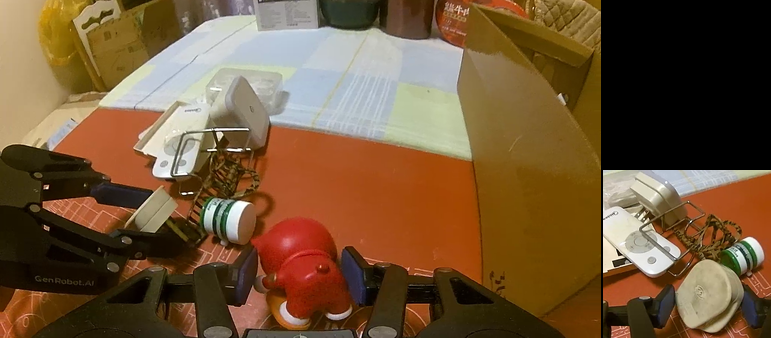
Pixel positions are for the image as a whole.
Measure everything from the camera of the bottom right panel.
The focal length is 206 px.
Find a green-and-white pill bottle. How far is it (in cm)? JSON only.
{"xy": [744, 252], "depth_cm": 18.8}
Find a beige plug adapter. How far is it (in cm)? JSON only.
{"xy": [655, 196], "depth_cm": 20.6}
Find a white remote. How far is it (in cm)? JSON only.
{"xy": [633, 240], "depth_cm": 19.1}
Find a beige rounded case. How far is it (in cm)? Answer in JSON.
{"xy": [705, 301], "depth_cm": 13.5}
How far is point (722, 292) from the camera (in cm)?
12.8
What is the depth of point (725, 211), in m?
0.270
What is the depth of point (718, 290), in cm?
13.1
